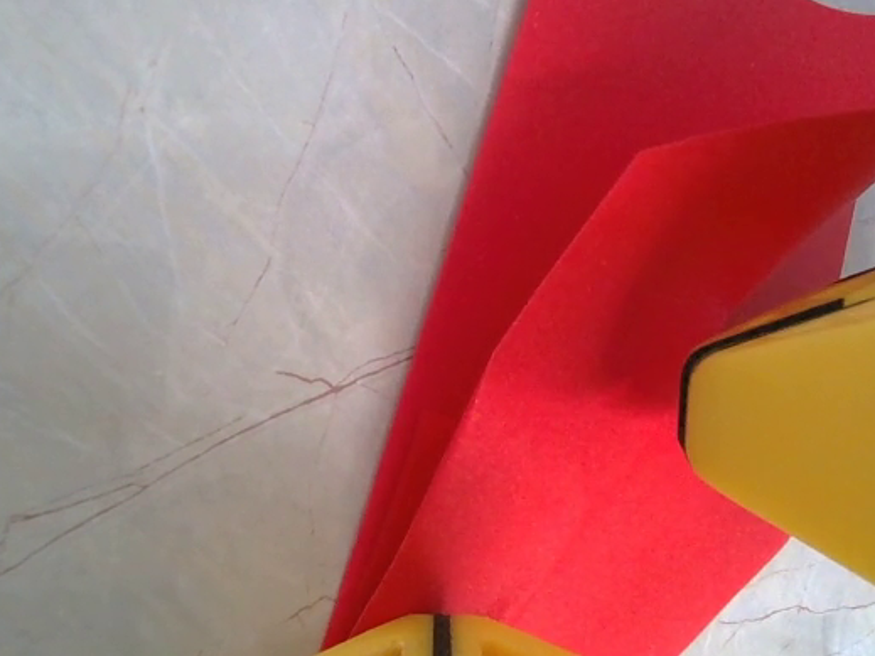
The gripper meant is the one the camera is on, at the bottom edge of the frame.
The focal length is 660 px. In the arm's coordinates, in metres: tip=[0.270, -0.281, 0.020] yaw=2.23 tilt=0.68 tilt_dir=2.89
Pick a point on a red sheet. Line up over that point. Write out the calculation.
Red sheet: at (673, 139)
Where the gripper would land: (429, 643)
Gap right in the image ≈ 0.039 m
Gap up in the image ≈ 0.075 m
Image right, in the arm's axes = (cos(yaw), sin(yaw)) = (cos(2.23), sin(2.23)) = (-0.612, 0.790)
Image up, in the arm's axes = (-sin(yaw), cos(yaw)) = (-0.790, -0.612)
Move = gap right × image right + gap up × image up = 0.039 × (-0.612, 0.790) + 0.075 × (-0.790, -0.612) = (-0.083, -0.015) m
Target = tip + move = (0.270, -0.281) + (-0.083, -0.015) = (0.187, -0.296) m
Distance to move = √((-0.083)² + (-0.015)²) = 0.084 m
Lined up to begin with (within 0.02 m)? 0.084 ≥ 0.02, so no
